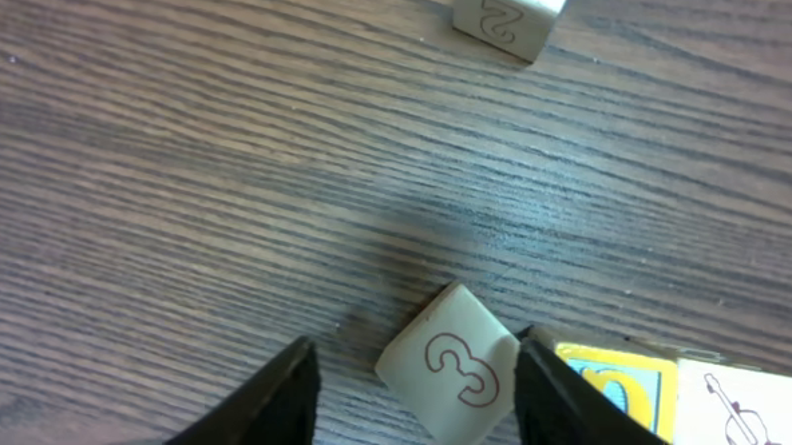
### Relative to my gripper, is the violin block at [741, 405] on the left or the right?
right

